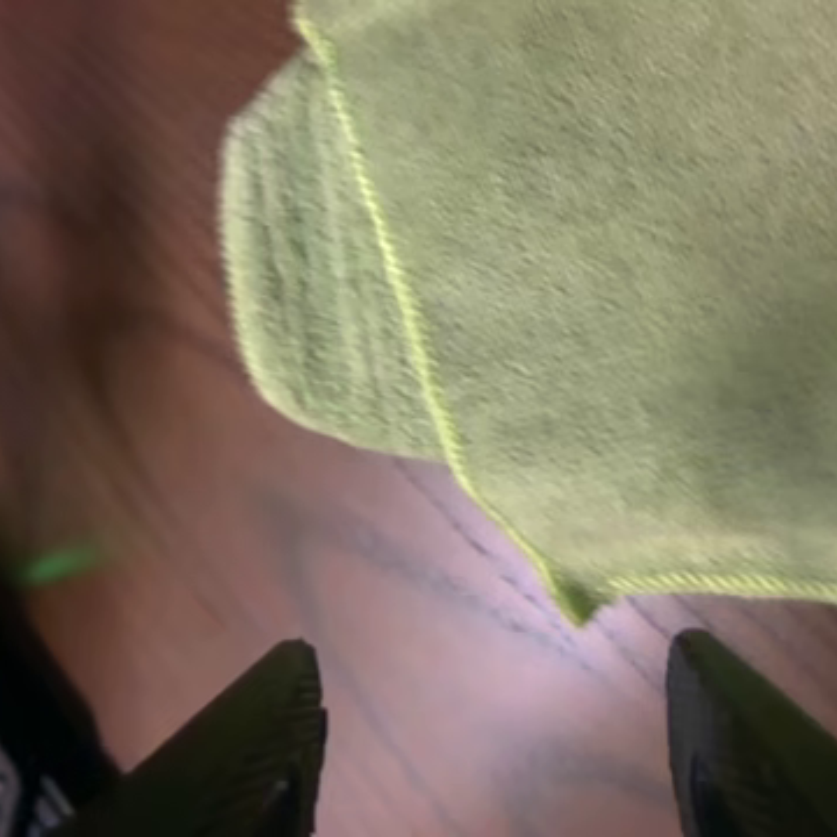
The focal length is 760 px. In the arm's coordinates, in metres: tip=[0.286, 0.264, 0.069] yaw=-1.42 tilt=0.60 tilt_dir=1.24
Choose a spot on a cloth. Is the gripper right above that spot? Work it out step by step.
Cloth: pixel (752, 268)
Going straight down, the gripper lands at: (653, 542)
Offset right in the picture ≈ 0.016 m
Offset up in the picture ≈ 0.054 m
Picture right, in the arm's axes = (cos(yaw), sin(yaw)) = (cos(-1.42), sin(-1.42)) = (0.150, -0.989)
Picture up, in the arm's axes = (-sin(yaw), cos(yaw)) = (0.989, 0.150)
Move = offset right × picture right + offset up × picture up = 0.016 × (0.150, -0.989) + 0.054 × (0.989, 0.150) = (0.056, -0.008) m
Goal = tip + move = (0.286, 0.264) + (0.056, -0.008) = (0.342, 0.256) m
Distance to move = √(0.056² + (-0.008)²) = 0.057 m
Lined up (within 0.02 m)? 0.057 ≥ 0.02, so no
